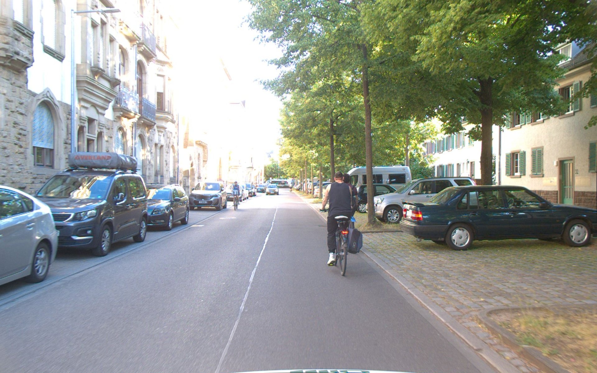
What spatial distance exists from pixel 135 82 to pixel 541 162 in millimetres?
21866

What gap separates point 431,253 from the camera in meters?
11.1

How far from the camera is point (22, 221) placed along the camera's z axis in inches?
290

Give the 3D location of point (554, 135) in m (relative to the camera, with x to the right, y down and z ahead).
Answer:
(13.05, -2.34, 26.06)

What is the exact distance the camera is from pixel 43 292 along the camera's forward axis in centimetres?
735

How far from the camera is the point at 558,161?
84.0ft

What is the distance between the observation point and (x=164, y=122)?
30.4 metres

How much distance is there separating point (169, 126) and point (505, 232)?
84.5 feet

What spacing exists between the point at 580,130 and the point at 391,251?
672 inches

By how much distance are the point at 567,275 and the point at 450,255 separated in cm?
279

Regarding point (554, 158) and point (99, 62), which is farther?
point (554, 158)

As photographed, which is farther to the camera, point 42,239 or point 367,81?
point 367,81

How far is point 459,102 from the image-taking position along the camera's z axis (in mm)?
22414

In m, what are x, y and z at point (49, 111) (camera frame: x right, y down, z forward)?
(-8.43, -2.28, 16.66)

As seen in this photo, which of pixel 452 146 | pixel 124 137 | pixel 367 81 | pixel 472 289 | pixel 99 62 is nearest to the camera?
pixel 472 289

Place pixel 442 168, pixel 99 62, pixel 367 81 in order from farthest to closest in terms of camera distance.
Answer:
pixel 442 168, pixel 99 62, pixel 367 81

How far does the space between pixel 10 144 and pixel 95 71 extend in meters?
5.61

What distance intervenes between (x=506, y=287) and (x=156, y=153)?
25970mm

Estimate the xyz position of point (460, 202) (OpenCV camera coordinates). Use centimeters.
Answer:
(367, 41, 1167)

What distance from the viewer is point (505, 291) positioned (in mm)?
7199

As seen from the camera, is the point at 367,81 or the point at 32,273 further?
the point at 367,81

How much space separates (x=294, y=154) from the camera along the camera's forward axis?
5603cm

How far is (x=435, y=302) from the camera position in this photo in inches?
264
